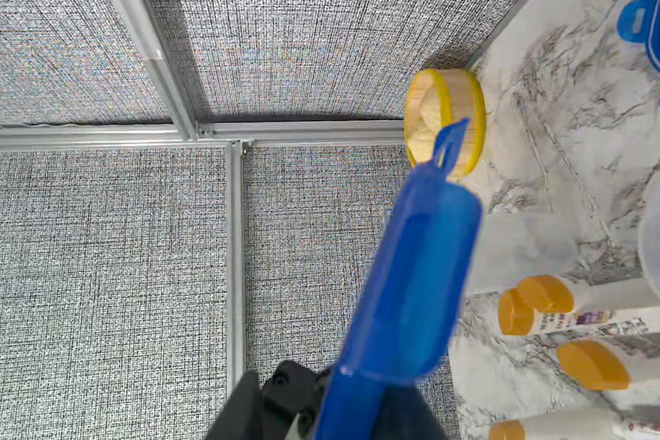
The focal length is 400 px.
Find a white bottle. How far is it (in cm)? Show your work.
Location: (613, 362)
Endpoints: (646, 334), (652, 380)
Size in the image = sqrt((652 - 646)^2 + (380 - 334)^2) = 46 px
Physical size: about 3.2 cm
Depth = focal length * physical size / size in the image = 400 * 3.2 / 46 = 27.8 cm
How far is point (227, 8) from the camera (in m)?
0.543
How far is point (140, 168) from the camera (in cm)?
80.8
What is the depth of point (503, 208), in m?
0.549
